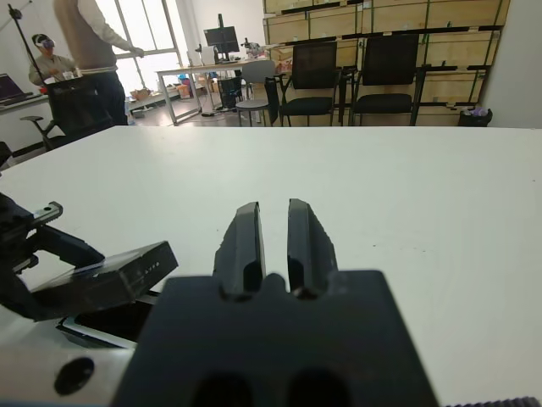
When point 484,301 and point 220,78 are compared by camera distance, the farther is point 220,78.
Point 330,109 is at a depth of 229 cm.
Of the pair point 75,88 and point 113,209, the one farther out is point 75,88.
